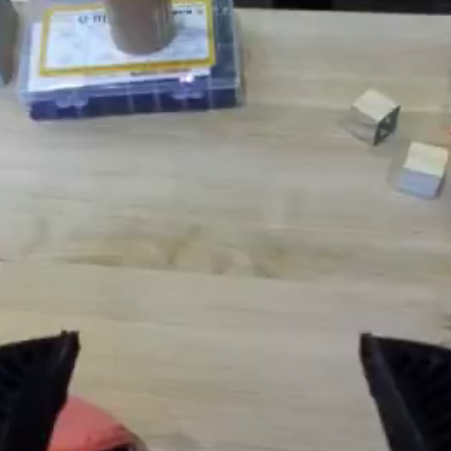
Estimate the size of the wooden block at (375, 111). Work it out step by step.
Real size ≈ 4.0 cm
Edges: (360, 139), (385, 96)
Size in the image = √((385 − 360)² + (139 − 96)²) = 50 px
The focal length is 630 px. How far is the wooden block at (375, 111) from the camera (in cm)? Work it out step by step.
Distance = focal length × real size / size in the image = 630 × 4.0 / 50 = 50.4 cm
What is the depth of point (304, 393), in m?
0.445
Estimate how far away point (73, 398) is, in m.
0.424
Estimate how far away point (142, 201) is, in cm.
53.3
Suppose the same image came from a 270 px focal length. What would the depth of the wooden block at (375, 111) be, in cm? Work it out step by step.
Distance = focal length × real size / size in the image = 270 × 4.0 / 50 = 21.6 cm
